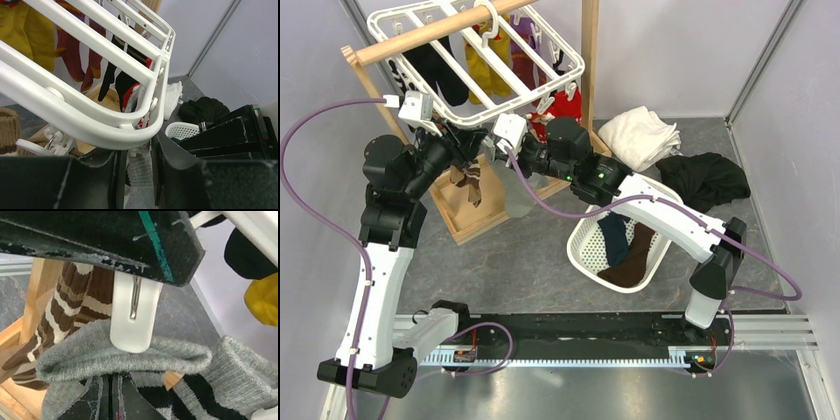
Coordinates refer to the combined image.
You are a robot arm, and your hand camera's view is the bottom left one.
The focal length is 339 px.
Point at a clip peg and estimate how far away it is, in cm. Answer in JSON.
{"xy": [135, 323], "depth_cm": 11.4}
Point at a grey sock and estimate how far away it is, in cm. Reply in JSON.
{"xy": [126, 358], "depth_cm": 12.7}
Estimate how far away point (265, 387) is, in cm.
15.3
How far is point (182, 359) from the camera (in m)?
0.13
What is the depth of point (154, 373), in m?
0.14
